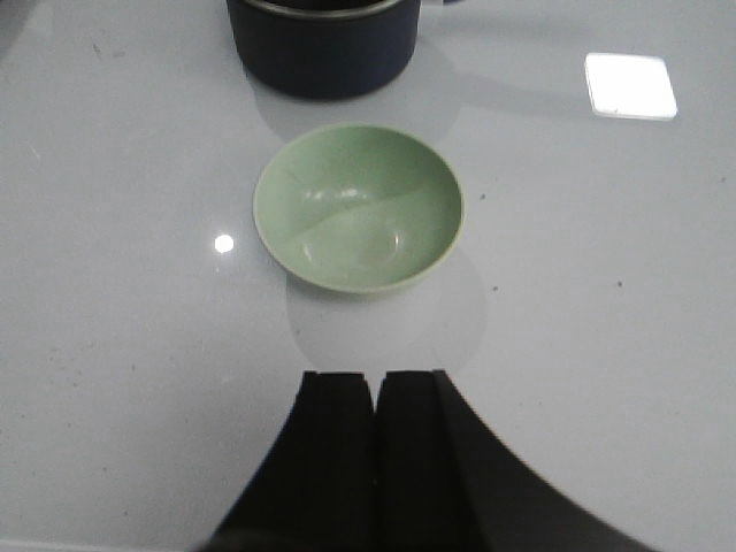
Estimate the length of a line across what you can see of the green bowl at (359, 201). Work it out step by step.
Real span ≈ 13.6 cm
Edges: (254, 209), (462, 209)
Span in the image = 462 - 254 = 208 px
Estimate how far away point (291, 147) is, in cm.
39.7
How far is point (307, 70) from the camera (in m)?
0.460
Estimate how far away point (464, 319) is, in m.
0.390
